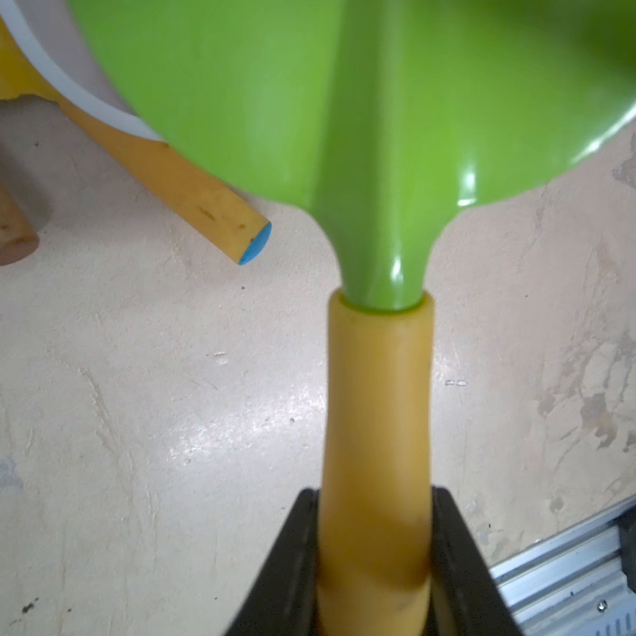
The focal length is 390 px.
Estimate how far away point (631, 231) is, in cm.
28.4
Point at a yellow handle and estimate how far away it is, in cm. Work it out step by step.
Pixel: (377, 492)
Edge pixels: (323, 468), (429, 470)
Apparent size = √((429 - 323)² + (470 - 468)²) = 106 px
Real size ≈ 1.8 cm
Depth = focal length × real size / apparent size = 390 × 1.8 / 106 = 6.6 cm
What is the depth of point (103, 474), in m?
0.204
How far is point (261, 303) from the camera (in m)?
0.215
